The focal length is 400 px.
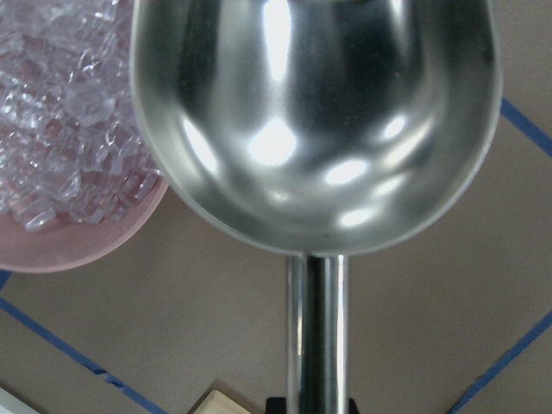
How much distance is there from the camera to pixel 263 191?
0.12m

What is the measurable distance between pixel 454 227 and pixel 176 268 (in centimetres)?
23.7

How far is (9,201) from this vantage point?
28.2 cm

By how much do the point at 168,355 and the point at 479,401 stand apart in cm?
28.6

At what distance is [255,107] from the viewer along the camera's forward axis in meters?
0.12

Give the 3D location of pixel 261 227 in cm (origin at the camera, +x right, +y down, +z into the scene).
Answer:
(-0.4, 0.6, 11.6)

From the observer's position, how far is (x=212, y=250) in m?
0.34

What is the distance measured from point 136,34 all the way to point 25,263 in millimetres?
211

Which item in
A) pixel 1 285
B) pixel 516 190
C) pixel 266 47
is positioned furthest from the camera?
pixel 1 285

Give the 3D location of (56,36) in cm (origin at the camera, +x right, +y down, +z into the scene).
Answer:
(-13.9, -10.6, 25.0)

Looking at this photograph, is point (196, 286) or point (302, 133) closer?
point (302, 133)

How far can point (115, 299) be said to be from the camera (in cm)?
35.7

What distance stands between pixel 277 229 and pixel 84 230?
217mm

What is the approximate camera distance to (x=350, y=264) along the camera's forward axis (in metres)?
0.34

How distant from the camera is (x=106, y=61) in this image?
255mm

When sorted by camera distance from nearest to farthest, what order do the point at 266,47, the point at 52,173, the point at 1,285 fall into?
1. the point at 266,47
2. the point at 52,173
3. the point at 1,285

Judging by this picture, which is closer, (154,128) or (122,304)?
(154,128)

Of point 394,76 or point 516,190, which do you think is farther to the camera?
point 516,190

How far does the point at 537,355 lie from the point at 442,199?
0.32 metres

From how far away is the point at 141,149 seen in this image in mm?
268

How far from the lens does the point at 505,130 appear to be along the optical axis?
0.31 meters

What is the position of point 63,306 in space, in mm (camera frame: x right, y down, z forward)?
(-194, 92, 362)

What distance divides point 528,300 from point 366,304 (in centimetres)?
13.5
